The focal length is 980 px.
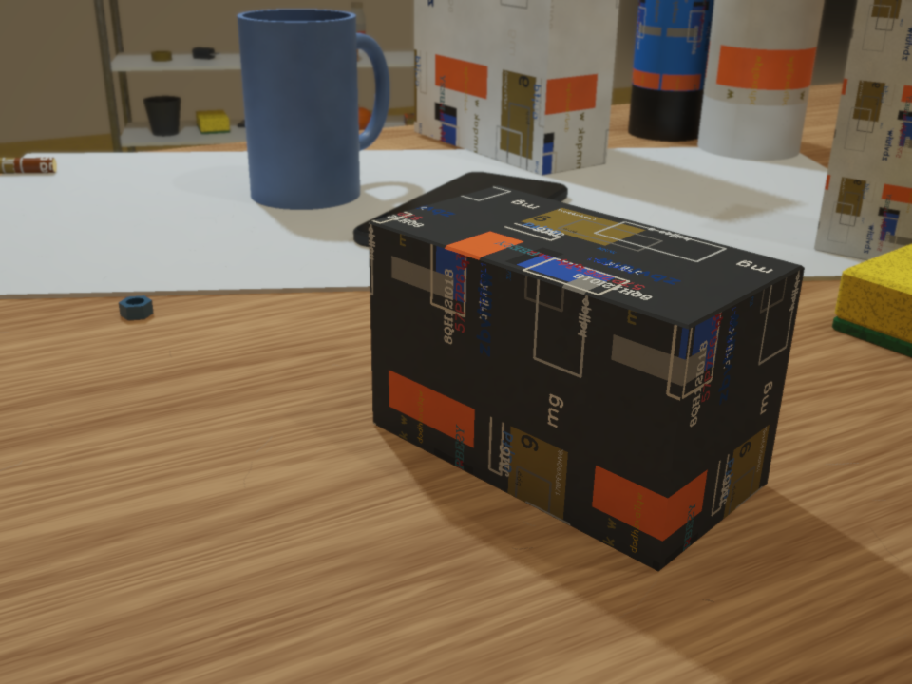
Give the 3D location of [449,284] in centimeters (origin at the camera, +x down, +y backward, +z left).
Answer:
(-1.8, -30.9, 0.2)

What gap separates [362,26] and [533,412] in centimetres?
237.5

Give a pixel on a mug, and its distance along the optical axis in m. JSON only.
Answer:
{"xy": [306, 105], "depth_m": 0.568}

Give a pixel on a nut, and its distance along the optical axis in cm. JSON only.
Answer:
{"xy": [136, 308], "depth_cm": 44.2}

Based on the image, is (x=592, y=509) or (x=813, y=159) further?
(x=813, y=159)

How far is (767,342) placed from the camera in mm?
291

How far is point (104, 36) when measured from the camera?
2233mm

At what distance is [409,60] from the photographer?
8.008 feet

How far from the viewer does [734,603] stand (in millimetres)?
272

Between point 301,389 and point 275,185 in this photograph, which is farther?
point 275,185

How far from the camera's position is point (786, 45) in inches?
27.11

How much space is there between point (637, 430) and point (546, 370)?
0.034m

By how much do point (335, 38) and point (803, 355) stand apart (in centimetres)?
31.6

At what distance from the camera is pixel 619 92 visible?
601.1 cm

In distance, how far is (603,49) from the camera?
26.23 inches

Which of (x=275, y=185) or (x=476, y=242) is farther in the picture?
(x=275, y=185)

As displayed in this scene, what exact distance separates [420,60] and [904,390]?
0.485 metres

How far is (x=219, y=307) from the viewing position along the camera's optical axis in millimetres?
460

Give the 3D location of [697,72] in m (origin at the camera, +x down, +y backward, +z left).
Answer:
(-0.211, -0.767, -0.189)
